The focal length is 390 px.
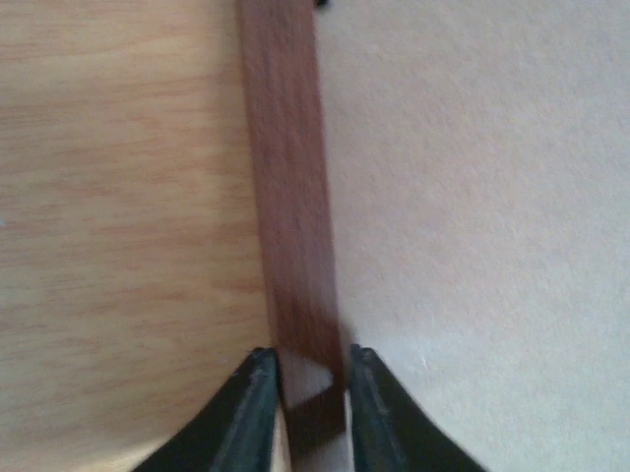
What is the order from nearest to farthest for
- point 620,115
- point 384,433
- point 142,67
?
point 384,433 < point 142,67 < point 620,115

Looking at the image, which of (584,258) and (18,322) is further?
(584,258)

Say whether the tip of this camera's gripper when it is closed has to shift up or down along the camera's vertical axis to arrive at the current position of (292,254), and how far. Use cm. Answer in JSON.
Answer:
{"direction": "up", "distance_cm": 2.9}

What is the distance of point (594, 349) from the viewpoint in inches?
4.94

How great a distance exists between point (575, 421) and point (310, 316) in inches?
4.19

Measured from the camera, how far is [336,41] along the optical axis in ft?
0.297

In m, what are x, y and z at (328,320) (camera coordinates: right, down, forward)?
(0.004, 0.020, 0.089)

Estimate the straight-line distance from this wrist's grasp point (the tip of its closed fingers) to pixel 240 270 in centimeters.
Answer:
3.1

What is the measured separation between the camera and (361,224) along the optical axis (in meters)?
0.101

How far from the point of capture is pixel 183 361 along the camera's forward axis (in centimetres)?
9.7

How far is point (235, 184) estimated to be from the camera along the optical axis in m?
0.095

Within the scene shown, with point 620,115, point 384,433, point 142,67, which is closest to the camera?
point 384,433

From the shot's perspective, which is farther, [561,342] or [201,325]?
[561,342]

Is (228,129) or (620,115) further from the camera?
(620,115)

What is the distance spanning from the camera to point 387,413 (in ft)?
0.210

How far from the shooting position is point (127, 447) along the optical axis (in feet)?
0.318

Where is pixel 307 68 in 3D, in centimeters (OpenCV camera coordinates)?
(-0.1, -3.5, 8.2)

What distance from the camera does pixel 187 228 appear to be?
93mm

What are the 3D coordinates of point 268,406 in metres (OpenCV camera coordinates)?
(-0.010, 0.039, 0.085)

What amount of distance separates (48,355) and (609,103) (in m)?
0.168

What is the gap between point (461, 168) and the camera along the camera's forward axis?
10.6cm

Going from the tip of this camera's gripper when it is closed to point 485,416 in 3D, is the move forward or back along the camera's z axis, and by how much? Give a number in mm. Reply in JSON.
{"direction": "forward", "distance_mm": 23}

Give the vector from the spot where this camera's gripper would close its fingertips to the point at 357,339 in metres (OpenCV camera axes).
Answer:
(0.012, -0.005, 0.009)

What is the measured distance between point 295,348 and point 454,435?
0.066 metres

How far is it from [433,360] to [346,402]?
0.032 meters

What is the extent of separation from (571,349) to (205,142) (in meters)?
0.128
